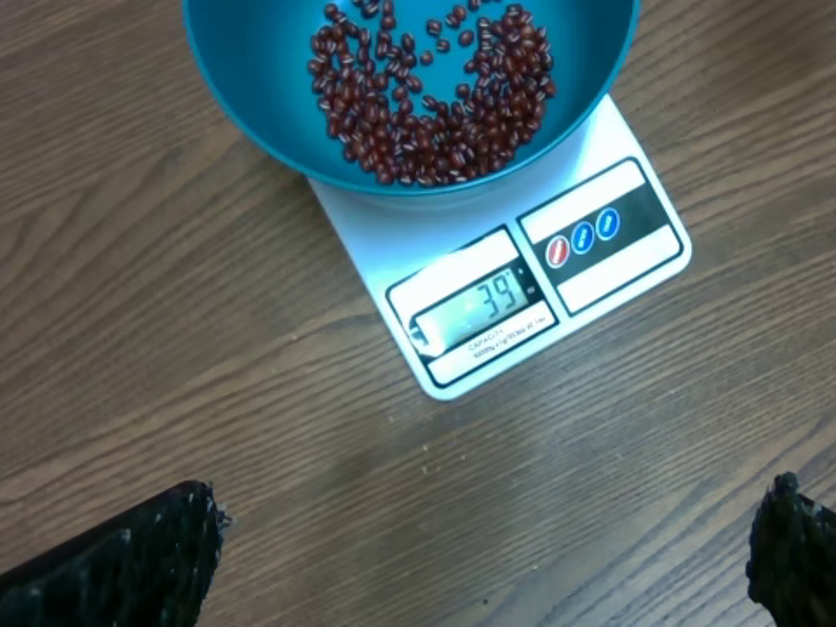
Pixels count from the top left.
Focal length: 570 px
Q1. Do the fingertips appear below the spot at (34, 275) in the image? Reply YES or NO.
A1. YES

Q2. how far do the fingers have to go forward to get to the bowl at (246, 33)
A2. about 18.8 centimetres

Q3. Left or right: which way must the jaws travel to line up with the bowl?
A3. left

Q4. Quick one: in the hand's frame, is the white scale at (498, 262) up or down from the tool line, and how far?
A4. 2.6 centimetres down

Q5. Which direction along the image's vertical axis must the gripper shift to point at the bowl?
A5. up

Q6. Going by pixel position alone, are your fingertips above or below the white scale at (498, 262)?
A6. below

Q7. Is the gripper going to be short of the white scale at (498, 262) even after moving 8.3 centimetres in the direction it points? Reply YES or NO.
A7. YES

